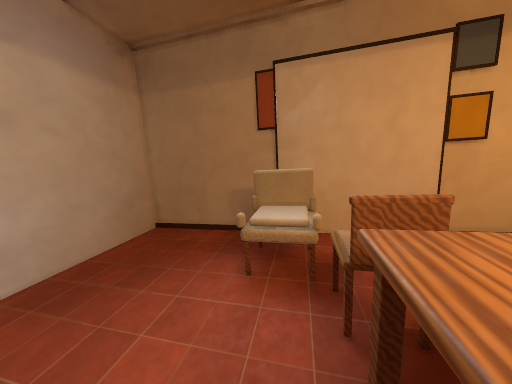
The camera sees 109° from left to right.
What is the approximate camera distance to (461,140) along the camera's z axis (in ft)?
6.981

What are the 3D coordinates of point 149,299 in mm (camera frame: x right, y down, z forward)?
(-885, 893, 1526)

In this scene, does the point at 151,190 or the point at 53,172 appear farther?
the point at 151,190

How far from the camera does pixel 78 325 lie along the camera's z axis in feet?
4.284

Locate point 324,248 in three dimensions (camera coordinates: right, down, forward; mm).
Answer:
(832, 686, 2231)

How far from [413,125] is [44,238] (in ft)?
14.046

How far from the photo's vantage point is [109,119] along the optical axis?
2.574m

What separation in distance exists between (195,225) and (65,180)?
67.09 inches

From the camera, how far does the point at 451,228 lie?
7.696ft

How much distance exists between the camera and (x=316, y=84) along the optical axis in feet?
7.746

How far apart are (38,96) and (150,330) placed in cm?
251.7

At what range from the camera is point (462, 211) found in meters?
2.289

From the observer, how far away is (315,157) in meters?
2.509

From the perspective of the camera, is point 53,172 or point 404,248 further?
point 53,172

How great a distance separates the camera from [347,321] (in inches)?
42.98

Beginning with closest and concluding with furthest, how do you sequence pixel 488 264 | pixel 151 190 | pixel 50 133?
pixel 488 264 < pixel 50 133 < pixel 151 190

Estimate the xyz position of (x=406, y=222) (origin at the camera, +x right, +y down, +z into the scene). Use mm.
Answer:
(729, 148, 890)

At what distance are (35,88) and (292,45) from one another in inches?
114.29

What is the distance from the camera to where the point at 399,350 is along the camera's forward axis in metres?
0.735

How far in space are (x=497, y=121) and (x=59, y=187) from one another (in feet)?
16.250

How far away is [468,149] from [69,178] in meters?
4.679

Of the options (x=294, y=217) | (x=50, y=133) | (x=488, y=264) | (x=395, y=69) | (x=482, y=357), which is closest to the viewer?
(x=482, y=357)

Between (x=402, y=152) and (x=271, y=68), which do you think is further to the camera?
(x=271, y=68)
